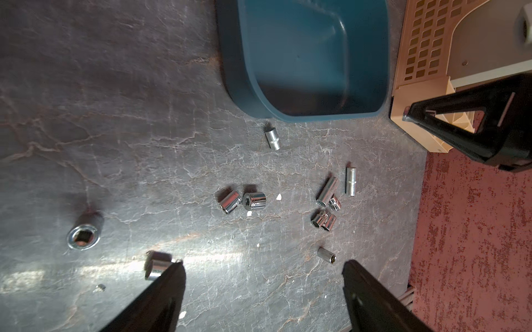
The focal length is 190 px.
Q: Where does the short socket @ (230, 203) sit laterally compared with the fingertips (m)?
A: left 0.04 m
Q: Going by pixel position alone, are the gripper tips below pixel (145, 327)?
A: no
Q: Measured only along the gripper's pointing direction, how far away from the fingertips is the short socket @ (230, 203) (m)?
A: 0.10 m
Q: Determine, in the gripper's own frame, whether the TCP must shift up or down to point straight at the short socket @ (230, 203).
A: down
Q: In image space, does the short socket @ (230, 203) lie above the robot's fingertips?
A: yes
